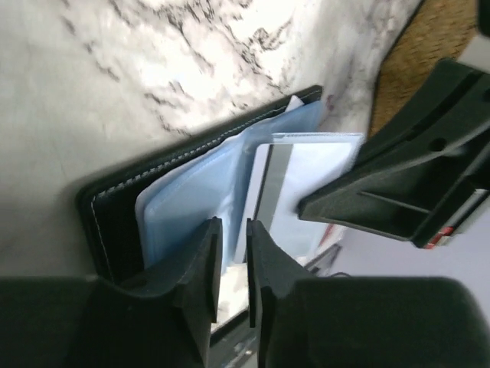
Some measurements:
How far back from the lens is the pale credit card seen at 310,180?
=> 6.4in.
Is the closest approach of the TCP's axis to the pale credit card seen at 310,180 within 0.77in? (Y/N)
=> N.
